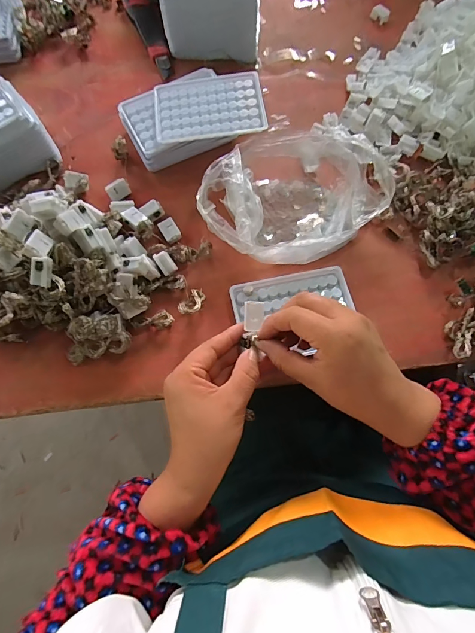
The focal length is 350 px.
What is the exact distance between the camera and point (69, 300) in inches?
13.56

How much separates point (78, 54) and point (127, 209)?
0.310 meters

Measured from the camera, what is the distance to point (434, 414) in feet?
0.879

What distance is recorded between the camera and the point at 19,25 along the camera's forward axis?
50.4 cm

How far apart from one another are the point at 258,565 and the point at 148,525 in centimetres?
8.5

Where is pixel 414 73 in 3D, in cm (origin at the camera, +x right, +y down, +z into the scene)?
(24.1, -32.9, 47.6)

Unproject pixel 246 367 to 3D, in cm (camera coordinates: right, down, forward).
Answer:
(0.7, 4.3, 29.2)

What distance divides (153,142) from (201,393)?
0.307m

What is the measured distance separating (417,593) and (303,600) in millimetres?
72

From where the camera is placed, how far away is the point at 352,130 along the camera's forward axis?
1.550ft

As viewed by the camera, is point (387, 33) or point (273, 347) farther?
point (387, 33)

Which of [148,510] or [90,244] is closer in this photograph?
[148,510]

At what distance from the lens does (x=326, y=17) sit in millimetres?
563

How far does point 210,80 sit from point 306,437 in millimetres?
451

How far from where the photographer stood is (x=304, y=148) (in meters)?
0.450

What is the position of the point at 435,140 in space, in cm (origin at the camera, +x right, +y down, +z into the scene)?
(26.1, -23.2, 46.3)

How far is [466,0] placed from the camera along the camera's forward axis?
499 millimetres

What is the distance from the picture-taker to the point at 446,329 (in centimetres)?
38.4

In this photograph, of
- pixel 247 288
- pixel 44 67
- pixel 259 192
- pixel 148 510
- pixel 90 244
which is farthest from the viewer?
pixel 44 67

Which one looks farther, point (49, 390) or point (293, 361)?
point (49, 390)

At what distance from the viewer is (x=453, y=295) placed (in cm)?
39.5

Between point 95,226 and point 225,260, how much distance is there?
0.147m

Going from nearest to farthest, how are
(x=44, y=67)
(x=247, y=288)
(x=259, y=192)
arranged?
(x=247, y=288), (x=259, y=192), (x=44, y=67)
